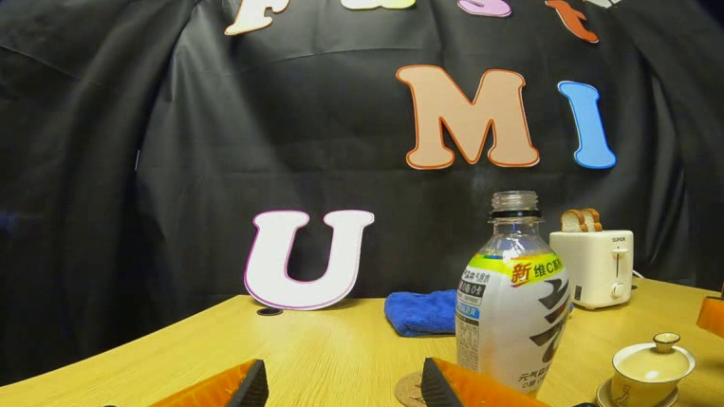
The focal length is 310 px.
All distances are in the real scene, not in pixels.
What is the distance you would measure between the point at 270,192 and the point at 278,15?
67.5 cm

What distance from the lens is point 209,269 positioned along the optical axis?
2.244ft

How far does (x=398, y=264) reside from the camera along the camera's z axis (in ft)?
2.319

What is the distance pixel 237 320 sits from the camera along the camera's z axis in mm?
487

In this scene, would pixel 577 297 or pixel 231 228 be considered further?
pixel 231 228

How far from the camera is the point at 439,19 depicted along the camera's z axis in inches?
29.91

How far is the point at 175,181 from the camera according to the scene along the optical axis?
693 mm

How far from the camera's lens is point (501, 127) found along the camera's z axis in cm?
71.2

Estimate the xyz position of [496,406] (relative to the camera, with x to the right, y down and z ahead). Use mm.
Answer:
(52, 84, 81)

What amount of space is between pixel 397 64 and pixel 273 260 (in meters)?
0.654

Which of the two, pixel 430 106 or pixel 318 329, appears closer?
pixel 318 329

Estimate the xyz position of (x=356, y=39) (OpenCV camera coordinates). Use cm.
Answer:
(-0.9, -54.1, 76.0)

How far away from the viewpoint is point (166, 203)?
0.685 meters

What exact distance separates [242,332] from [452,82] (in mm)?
807

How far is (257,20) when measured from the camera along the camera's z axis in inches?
30.85

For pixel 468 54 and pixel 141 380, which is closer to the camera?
pixel 141 380

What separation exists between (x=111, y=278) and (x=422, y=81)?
102.4 cm

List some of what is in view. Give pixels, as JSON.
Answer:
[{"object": "uncapped clear plastic water bottle", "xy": [512, 311]}]
